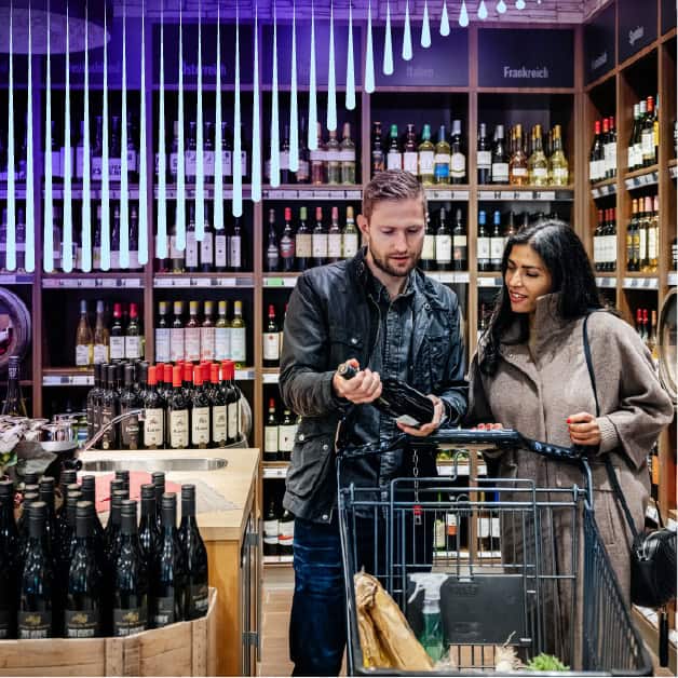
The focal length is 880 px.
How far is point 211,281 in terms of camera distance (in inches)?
181

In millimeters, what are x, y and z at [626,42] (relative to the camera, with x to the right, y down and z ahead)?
(1323, -1362, 4059)

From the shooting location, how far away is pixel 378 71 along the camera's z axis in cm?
462

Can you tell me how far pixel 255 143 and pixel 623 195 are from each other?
5.62ft

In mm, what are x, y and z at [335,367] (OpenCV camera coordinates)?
(-10, 77, 2371)

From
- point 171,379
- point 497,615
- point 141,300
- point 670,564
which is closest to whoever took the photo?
point 497,615

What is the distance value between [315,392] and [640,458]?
0.87m

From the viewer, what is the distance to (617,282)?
4.14m

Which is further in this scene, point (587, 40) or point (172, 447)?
point (587, 40)

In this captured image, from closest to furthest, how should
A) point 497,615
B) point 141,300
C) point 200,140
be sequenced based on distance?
point 497,615, point 200,140, point 141,300

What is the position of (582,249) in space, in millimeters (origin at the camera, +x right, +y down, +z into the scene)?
(650, -238, 2355)

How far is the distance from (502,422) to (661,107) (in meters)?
1.90

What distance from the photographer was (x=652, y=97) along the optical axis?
12.7ft

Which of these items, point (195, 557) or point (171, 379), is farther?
point (171, 379)

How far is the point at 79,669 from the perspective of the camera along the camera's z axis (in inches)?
63.0

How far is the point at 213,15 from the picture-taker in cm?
464

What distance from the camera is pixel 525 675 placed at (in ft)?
3.83

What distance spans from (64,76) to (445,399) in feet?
10.5

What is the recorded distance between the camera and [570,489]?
5.75ft

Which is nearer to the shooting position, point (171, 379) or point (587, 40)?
point (171, 379)

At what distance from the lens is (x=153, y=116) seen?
15.4 feet

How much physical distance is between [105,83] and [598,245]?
2.50 metres

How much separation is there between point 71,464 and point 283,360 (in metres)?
0.61
